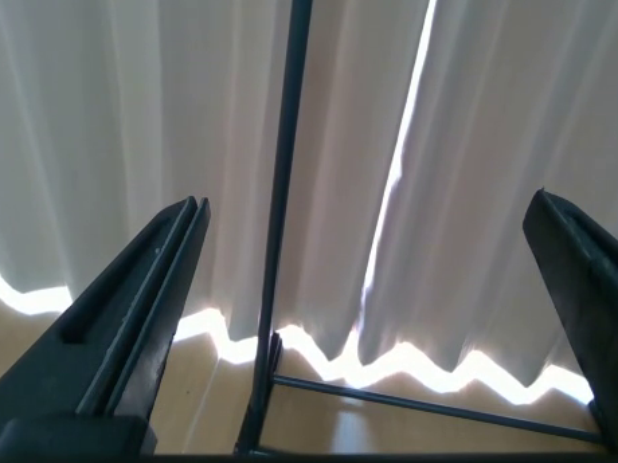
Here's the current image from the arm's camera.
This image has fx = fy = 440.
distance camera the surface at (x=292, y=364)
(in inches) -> 38.6 in
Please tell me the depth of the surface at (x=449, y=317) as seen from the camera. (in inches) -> 35.5 in
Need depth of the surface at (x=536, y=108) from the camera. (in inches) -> 25.2 in
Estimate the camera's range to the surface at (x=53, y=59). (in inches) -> 28.8 in
